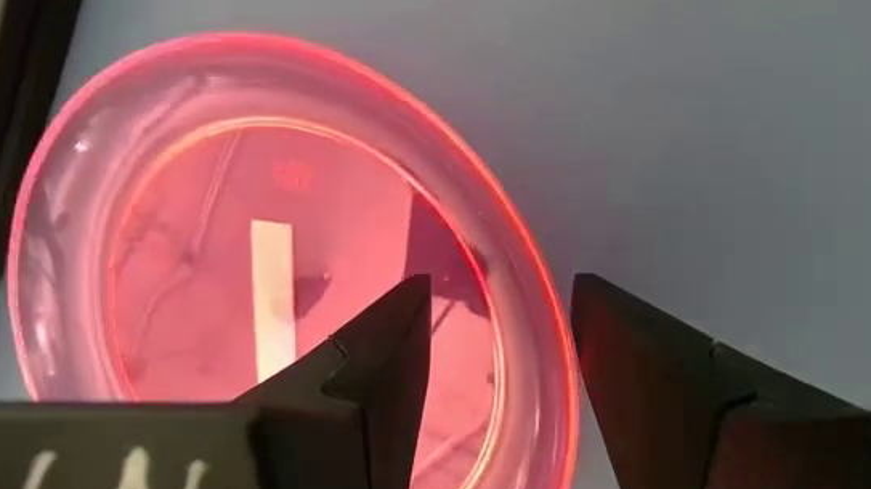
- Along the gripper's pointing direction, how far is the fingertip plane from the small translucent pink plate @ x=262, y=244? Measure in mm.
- 20 millimetres
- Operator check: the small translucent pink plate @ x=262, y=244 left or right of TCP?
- left
